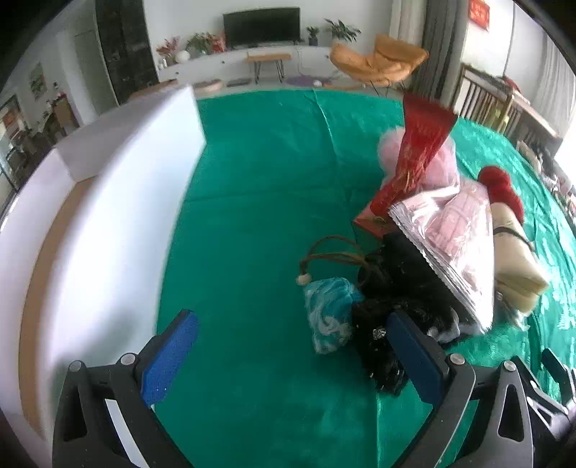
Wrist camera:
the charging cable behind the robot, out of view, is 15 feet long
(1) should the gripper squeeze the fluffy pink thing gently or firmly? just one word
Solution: gently
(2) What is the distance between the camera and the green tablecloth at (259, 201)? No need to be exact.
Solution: Approximately 22 cm.
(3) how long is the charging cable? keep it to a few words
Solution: 15 feet
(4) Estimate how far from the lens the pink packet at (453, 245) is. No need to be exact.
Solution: Approximately 12 cm.
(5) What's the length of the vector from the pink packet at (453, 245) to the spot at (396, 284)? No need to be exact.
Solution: Approximately 5 cm.
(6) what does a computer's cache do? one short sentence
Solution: it keeps frequently used data close by so it can be reached faster.
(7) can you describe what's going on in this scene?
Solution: a pile of mixed soft items and packets sits on a green-covered table, with a white open container on the left. black and blue gripper fingers reach in from the bottom of the view. behind the table there's a room with a tan chair, some plants and a screen.
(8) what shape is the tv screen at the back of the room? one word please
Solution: rectangular
